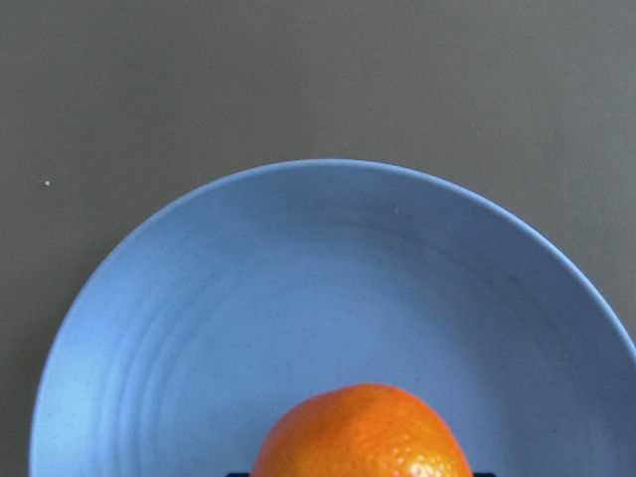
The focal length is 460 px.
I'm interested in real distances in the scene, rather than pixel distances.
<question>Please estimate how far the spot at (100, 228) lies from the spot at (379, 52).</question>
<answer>14.9 cm</answer>
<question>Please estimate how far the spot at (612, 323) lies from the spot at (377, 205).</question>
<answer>8.9 cm</answer>
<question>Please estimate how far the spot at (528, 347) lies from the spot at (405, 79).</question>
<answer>11.8 cm</answer>
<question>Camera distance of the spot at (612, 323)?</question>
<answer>15.1 cm</answer>
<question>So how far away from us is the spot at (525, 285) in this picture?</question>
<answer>16.8 cm</answer>
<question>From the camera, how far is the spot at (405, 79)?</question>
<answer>19.4 cm</answer>
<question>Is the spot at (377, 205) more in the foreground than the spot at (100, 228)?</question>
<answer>Yes</answer>
